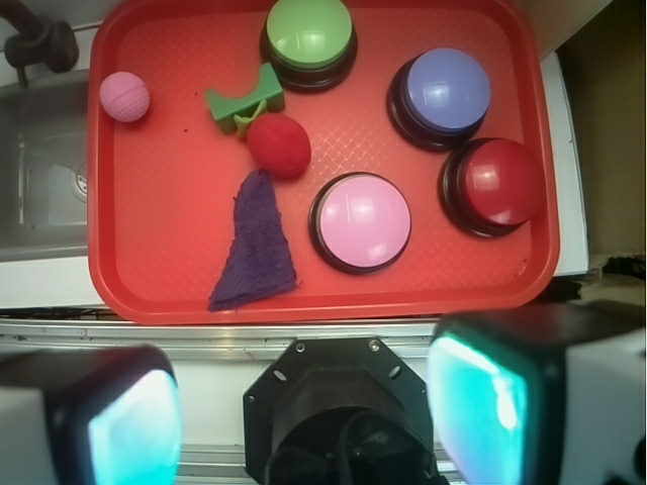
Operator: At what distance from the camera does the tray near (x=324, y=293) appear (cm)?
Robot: 29.4
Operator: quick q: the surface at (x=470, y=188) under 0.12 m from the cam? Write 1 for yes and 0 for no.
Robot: 0
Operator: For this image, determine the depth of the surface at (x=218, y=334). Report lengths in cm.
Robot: 28.8
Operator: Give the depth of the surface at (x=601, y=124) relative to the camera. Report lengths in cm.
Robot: 29.0
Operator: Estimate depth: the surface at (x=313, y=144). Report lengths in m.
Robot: 0.297
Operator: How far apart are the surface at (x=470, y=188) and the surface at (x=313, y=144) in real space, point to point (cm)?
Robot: 13.9
